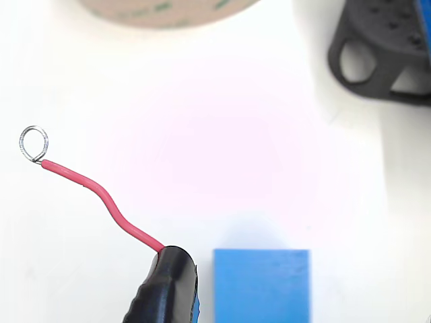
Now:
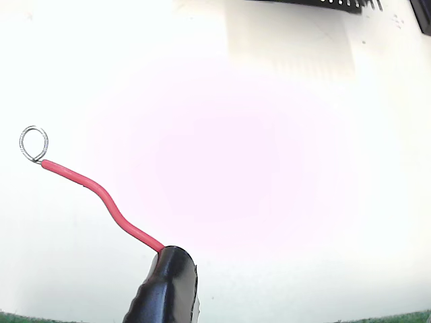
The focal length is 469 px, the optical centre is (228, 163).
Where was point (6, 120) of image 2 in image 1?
[177, 234]
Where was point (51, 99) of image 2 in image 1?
[223, 216]
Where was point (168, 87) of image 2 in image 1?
[333, 207]
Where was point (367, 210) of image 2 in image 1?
out of view
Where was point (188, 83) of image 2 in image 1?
[350, 203]
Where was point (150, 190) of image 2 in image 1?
[318, 306]
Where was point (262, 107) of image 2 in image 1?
[407, 226]
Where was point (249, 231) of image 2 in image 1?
out of view
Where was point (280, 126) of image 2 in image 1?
[419, 245]
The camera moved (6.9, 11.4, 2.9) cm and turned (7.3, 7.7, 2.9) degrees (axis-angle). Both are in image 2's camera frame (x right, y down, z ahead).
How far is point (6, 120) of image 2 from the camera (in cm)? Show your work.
In image 1: (177, 234)
Lens distortion: too large to triangulate
Depth by eye ≈ 25.8 cm
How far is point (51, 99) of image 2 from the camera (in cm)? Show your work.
In image 1: (223, 216)
Lens distortion: too large to triangulate
Depth by eye ≈ 26.8 cm
